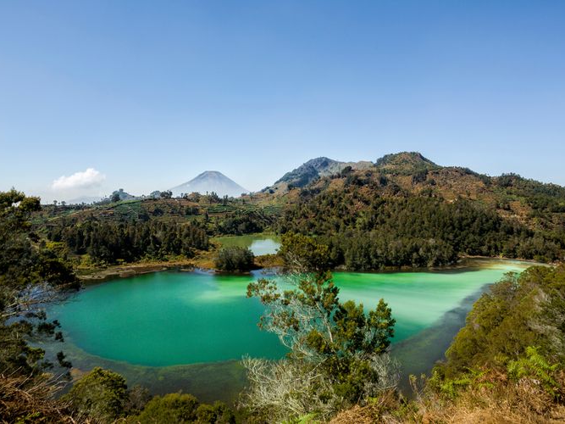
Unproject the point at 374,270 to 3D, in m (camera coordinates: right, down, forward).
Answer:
(20.87, 13.42, 69.25)

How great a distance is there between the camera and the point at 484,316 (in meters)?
23.4

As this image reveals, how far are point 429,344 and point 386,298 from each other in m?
15.8

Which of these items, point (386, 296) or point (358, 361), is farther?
point (386, 296)

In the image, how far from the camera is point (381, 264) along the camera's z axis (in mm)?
70443

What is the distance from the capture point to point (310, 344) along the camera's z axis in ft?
38.4

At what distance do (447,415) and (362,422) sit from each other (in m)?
1.33

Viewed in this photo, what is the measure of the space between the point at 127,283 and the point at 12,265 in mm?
49045

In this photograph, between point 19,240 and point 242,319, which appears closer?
point 19,240

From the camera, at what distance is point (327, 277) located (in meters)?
13.3

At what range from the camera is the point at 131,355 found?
95.4ft

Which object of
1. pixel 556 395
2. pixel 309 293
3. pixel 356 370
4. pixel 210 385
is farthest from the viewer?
pixel 210 385

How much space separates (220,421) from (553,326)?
59.6 ft

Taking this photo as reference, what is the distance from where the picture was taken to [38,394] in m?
3.16

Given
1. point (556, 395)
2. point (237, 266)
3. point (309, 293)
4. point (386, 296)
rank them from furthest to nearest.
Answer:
1. point (237, 266)
2. point (386, 296)
3. point (309, 293)
4. point (556, 395)

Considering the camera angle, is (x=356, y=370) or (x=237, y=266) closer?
(x=356, y=370)

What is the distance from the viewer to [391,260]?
71322mm

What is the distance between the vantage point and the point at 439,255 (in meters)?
73.5

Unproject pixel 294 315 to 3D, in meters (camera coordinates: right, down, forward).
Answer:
(0.53, 4.64, 13.63)

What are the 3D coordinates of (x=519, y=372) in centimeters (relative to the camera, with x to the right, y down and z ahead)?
(401, 272, 518)

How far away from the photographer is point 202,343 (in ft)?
104

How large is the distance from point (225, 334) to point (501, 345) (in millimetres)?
25450

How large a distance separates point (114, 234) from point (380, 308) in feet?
264
